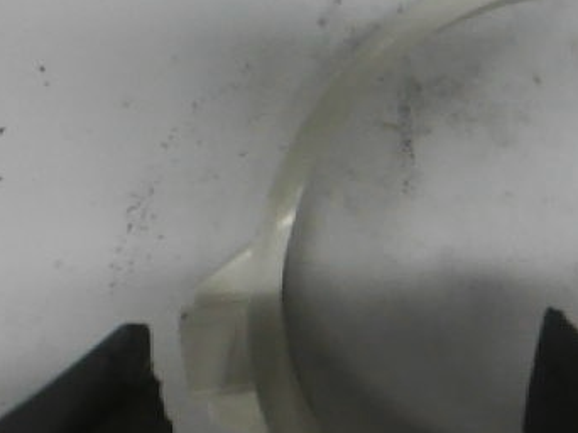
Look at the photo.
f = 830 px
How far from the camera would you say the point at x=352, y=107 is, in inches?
Close to 6.0 inches.
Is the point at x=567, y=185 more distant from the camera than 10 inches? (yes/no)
no
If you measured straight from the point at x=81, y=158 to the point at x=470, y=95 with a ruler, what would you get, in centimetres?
Somewhere around 7.3 centimetres.
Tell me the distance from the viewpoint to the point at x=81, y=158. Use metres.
0.156 metres or so.
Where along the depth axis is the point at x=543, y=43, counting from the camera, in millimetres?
Approximately 153 millimetres.
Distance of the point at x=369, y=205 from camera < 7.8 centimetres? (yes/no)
no
